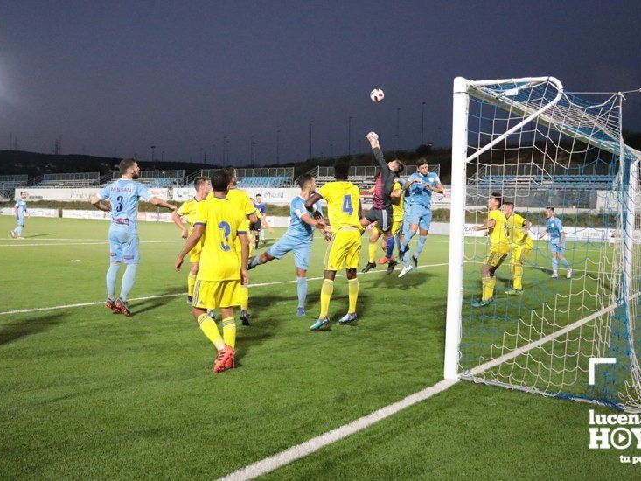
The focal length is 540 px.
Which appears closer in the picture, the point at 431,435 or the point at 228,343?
the point at 431,435

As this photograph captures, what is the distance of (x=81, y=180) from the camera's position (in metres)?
68.8

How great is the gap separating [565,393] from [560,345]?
2129 mm

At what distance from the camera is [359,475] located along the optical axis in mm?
3399

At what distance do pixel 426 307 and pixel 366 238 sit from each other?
19119 mm

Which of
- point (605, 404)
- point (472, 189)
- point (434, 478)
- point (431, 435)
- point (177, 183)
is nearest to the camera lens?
point (434, 478)

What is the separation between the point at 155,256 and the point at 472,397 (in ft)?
45.3

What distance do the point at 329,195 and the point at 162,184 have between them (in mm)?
60063

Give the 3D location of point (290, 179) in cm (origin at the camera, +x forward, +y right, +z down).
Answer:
(5590, -308, -627)

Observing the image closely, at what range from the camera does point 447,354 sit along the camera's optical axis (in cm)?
551

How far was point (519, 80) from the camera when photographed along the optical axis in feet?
18.3

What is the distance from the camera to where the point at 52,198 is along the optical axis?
65.4 meters

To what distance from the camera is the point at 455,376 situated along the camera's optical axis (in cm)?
549

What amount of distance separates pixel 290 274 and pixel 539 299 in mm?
5795

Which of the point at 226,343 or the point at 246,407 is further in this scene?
the point at 226,343

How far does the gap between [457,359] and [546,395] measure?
0.87 metres

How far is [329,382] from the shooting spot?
5236 millimetres

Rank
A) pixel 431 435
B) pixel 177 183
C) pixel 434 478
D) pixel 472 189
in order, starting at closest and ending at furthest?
pixel 434 478 → pixel 431 435 → pixel 472 189 → pixel 177 183

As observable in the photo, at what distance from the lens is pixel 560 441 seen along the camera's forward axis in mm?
4044

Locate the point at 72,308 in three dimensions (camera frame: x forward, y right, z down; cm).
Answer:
(858, -396, 108)

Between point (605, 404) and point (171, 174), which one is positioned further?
point (171, 174)

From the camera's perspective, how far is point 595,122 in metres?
6.20

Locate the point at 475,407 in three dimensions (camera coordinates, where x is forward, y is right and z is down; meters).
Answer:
(4.69, 1.33, 1.44)
